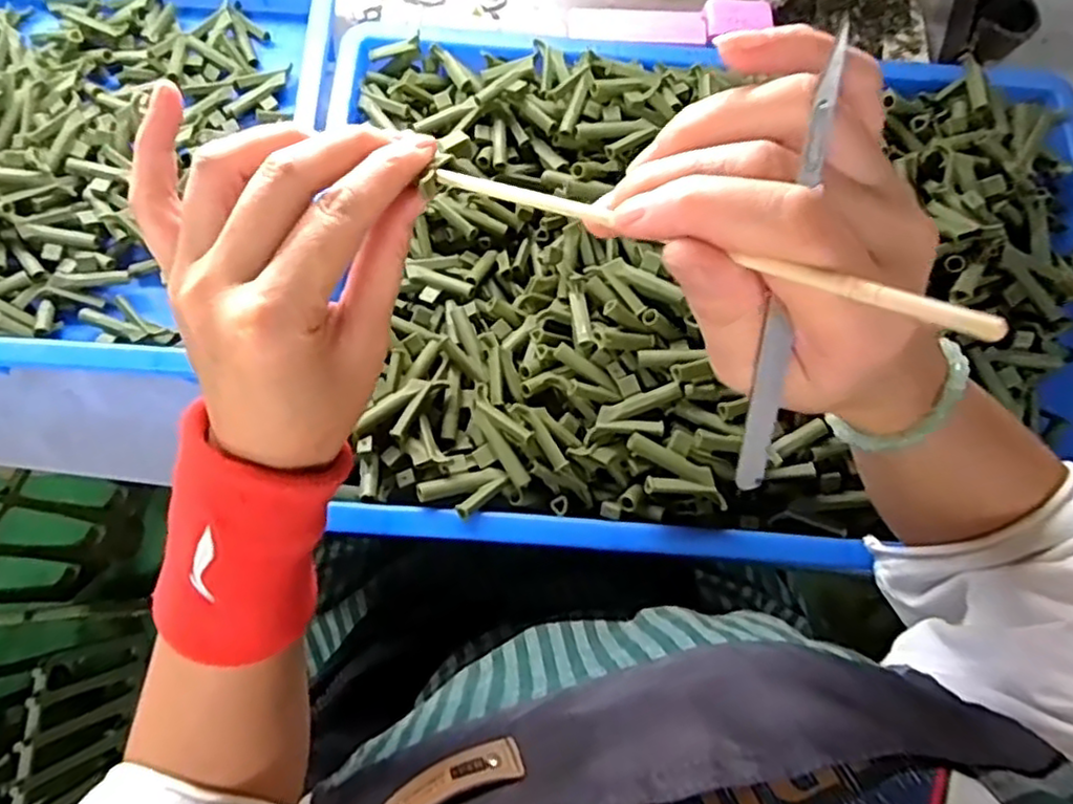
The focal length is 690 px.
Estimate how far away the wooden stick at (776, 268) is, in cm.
19.5
